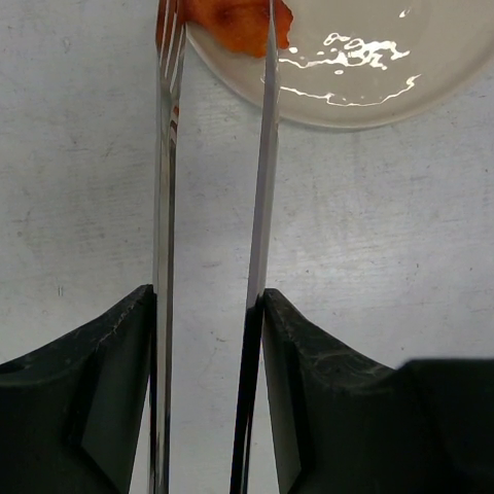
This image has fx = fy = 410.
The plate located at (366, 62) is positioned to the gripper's right.
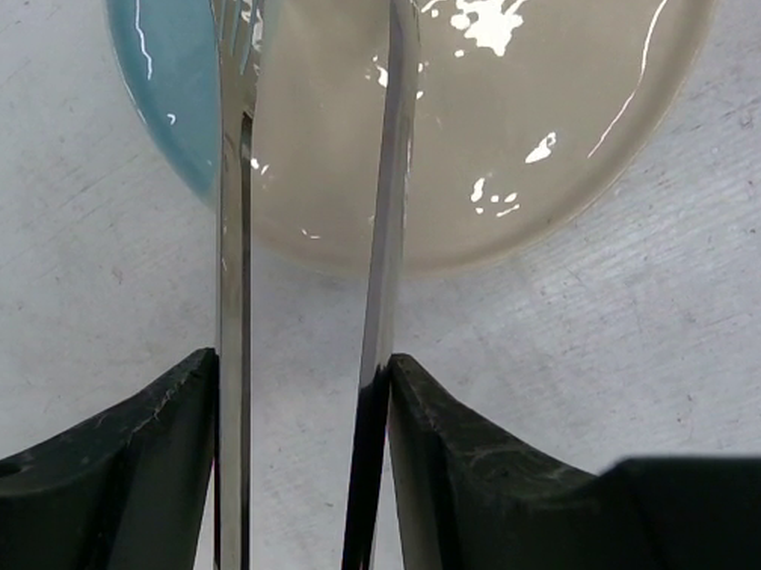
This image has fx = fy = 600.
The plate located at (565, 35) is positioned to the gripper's right.
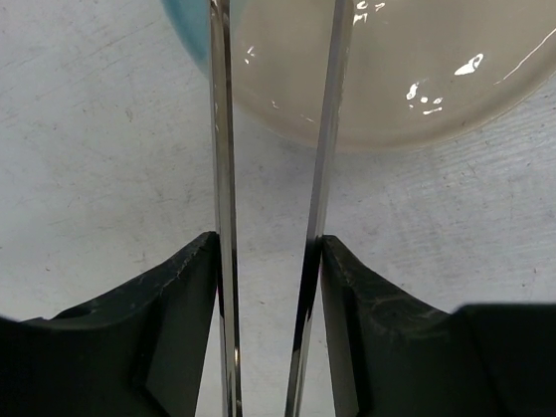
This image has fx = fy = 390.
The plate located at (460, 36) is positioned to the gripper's right.
